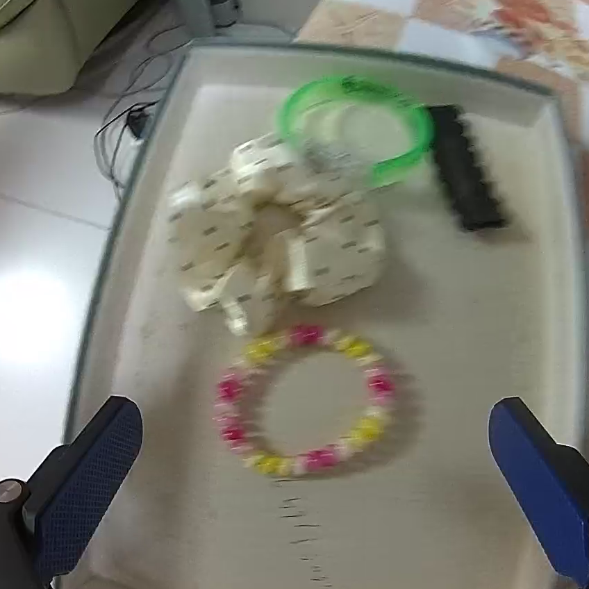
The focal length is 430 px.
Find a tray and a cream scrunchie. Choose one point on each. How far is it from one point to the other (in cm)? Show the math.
Tray: at (408, 563), depth ~ 15.6 cm
Cream scrunchie: at (331, 256), depth ~ 17.1 cm
Gap across the image ~ 13.9 cm
Depth gap = 17.1 - 15.6 = 1.5 cm
Distance = sqrt(gap across the image**2 + depth gap**2) = sqrt(13.9**2 + 1.5**2) = 14.0 cm
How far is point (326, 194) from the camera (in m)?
0.184
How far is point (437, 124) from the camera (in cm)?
21.8
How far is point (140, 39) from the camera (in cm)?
101.3
